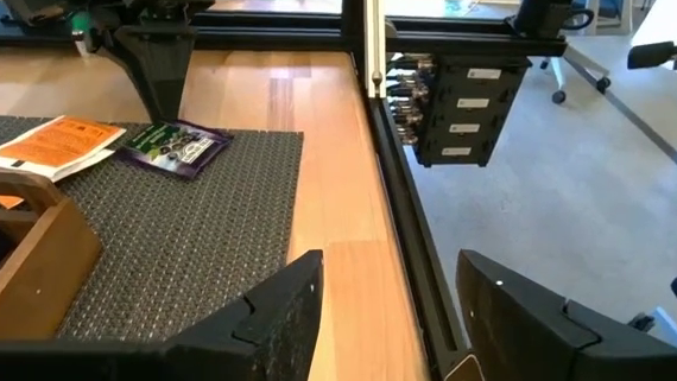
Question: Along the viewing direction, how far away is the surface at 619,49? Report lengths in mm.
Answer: 2709 mm

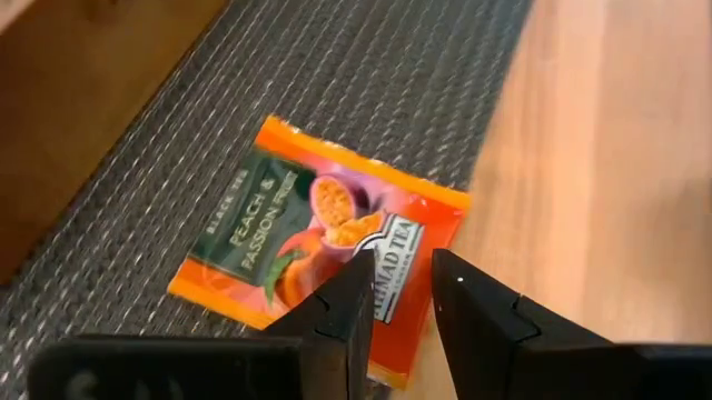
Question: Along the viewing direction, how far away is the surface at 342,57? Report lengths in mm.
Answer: 144 mm

